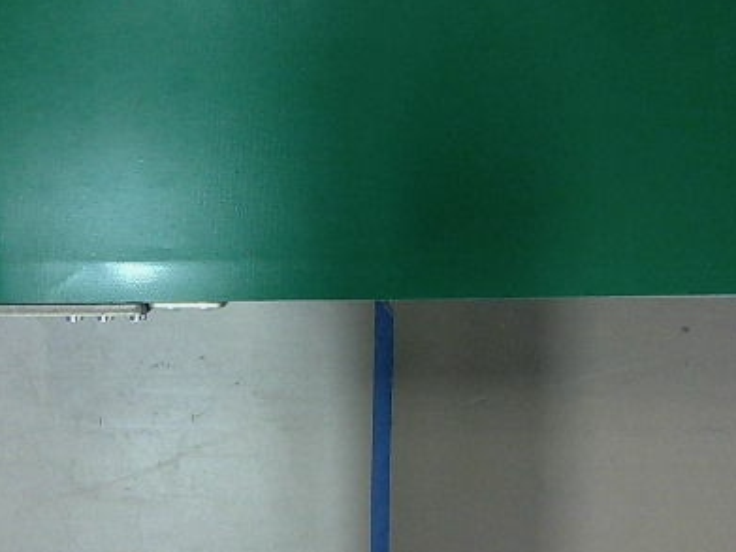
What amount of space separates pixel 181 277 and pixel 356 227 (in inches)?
3.18

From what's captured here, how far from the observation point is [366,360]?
46.5 centimetres

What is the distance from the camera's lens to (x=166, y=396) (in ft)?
1.526

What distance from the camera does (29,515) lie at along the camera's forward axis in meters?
0.473

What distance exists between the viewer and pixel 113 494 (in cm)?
47.3

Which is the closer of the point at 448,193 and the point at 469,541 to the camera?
the point at 448,193

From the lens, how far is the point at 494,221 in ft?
1.272

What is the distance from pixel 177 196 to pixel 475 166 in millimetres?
131

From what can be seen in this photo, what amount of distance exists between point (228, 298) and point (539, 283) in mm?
139

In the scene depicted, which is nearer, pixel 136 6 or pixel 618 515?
pixel 136 6

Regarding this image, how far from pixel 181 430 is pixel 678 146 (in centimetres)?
28.7

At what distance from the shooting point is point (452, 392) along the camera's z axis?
18.49 inches

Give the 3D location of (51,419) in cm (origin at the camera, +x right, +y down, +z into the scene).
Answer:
(-16.9, 7.6, 46.5)

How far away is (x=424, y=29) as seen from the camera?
1.222 ft

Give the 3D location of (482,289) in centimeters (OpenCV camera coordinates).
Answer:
(5.1, 0.6, 39.2)

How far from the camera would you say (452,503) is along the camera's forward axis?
0.480m

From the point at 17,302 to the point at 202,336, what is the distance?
10.3 centimetres

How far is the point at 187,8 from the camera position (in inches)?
14.47

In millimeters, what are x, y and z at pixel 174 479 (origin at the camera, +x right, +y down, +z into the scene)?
(-105, 110, 473)

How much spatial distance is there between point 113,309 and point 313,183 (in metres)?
0.105

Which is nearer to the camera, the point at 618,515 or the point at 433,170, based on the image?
the point at 433,170
